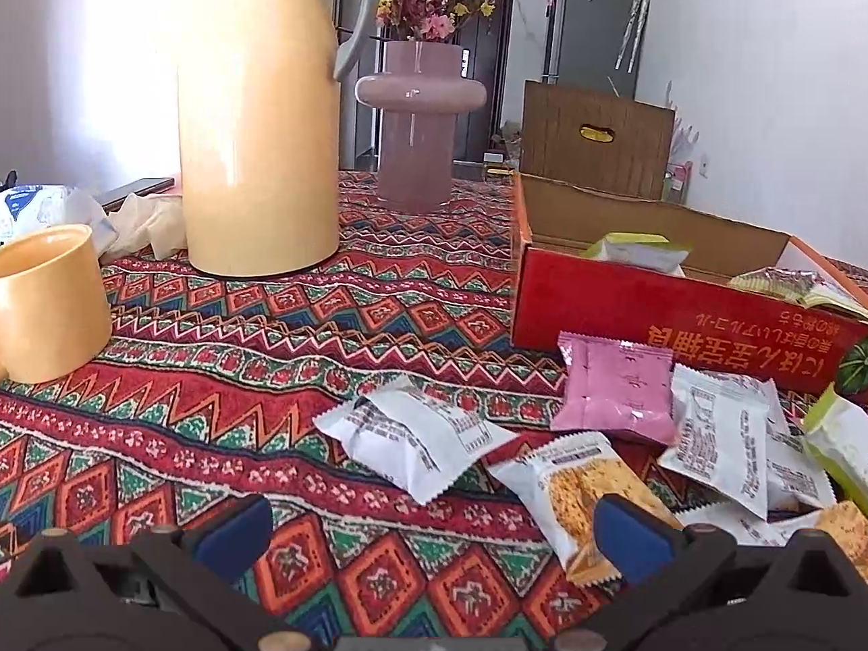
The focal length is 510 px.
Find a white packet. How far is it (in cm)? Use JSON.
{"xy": [411, 437], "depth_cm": 20.8}
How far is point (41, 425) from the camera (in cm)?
22.1
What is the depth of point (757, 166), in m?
1.32
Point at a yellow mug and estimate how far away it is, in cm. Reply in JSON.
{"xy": [30, 309], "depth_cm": 22.8}
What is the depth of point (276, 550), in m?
0.18
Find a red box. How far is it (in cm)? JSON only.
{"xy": [677, 316], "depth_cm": 29.0}
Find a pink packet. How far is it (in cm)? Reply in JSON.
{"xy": [617, 383], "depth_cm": 26.5}
